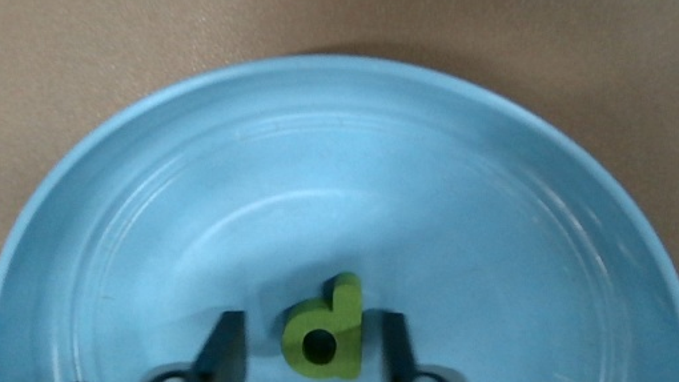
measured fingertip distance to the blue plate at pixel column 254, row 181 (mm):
60
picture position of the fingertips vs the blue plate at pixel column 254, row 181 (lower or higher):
lower
